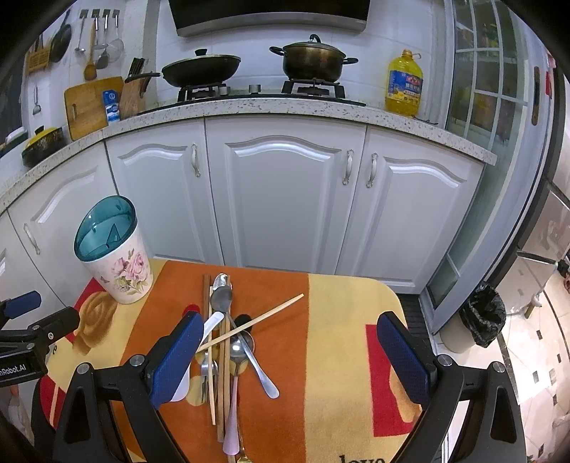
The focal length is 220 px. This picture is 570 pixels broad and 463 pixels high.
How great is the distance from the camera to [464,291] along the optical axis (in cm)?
61.5

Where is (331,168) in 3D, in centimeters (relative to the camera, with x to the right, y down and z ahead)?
(12.5, -23.3, 57.1)

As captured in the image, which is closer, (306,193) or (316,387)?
(316,387)

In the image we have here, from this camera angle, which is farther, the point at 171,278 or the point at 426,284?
the point at 426,284

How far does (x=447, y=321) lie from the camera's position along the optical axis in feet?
2.310

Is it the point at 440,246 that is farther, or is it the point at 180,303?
the point at 440,246

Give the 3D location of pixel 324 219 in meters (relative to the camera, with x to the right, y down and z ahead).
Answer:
(0.119, -0.107, 0.685)

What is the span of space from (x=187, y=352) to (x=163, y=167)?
708 millimetres

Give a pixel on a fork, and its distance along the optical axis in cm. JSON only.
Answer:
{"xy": [205, 370], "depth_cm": 22.9}

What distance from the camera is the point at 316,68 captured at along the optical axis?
0.543m

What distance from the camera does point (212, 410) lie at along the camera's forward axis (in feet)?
0.591

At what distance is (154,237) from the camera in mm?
817

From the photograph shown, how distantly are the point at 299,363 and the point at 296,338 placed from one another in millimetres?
35

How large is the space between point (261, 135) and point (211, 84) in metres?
0.429

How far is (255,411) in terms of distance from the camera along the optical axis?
197 mm

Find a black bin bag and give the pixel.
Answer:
(483, 317)

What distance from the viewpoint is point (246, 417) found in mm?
191

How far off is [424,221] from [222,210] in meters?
0.690

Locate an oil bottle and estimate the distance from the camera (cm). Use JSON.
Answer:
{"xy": [404, 84], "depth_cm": 63.2}

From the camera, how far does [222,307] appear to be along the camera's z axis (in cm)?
28.4
